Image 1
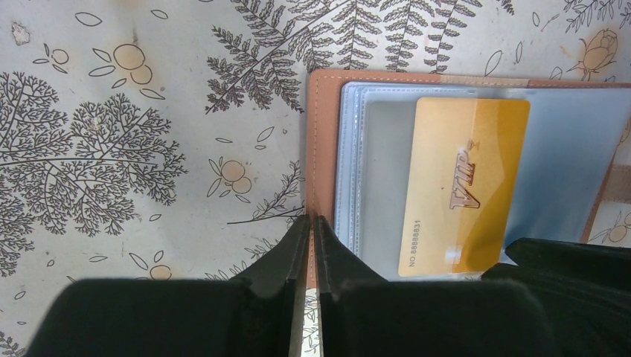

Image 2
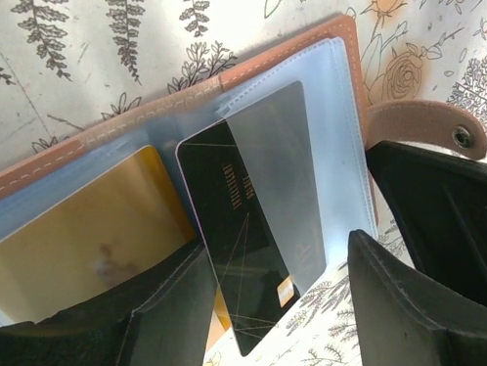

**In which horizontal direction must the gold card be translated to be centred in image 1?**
left

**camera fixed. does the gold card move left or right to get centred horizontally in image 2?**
right

